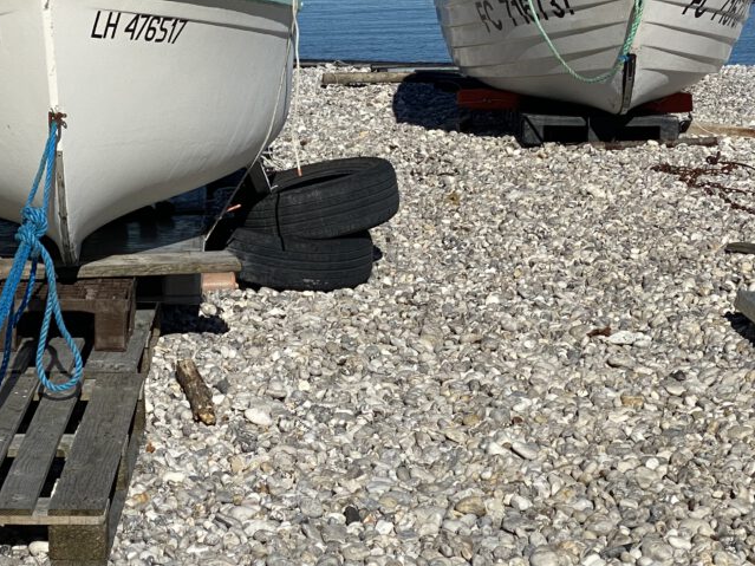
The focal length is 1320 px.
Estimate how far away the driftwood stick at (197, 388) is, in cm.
594.9
